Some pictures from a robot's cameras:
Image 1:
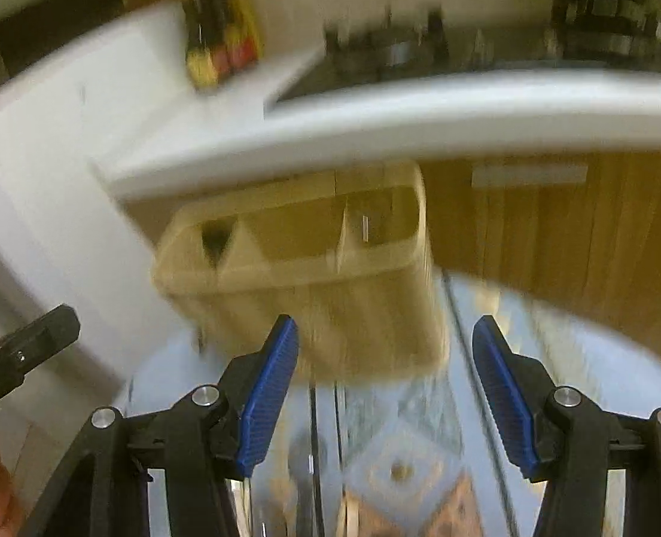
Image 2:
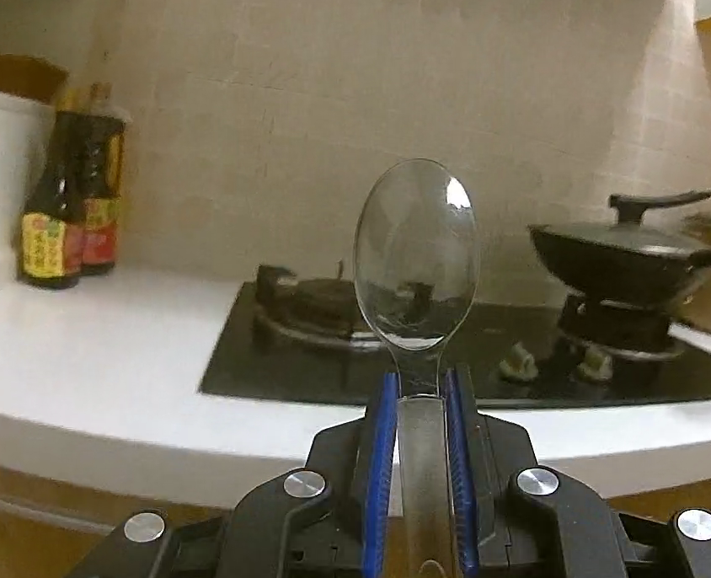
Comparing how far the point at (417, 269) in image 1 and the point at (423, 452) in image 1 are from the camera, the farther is the point at (423, 452) in image 1.
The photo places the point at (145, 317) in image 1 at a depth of 71 cm.
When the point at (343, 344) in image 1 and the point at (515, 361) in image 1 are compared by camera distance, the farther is the point at (343, 344) in image 1.
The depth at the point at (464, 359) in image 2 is 58 cm.
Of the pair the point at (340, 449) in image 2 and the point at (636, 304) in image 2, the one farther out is the point at (636, 304) in image 2.
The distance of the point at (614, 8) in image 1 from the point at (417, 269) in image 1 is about 59 cm.
